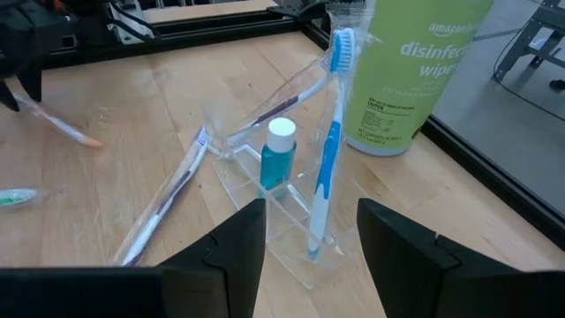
Question: Which horizontal direction in the frame should the gripper slide to get away from the teal white-capped tube at 278,159?
Answer: Right

Question: Which direction, right or left, takes the gripper closer to the blue toothbrush at 328,168?
Answer: Right

Question: Would the gripper fingertips overshoot the teal white-capped tube at 278,159 given a forward move of 20 cm? (yes/no)
Answer: Yes

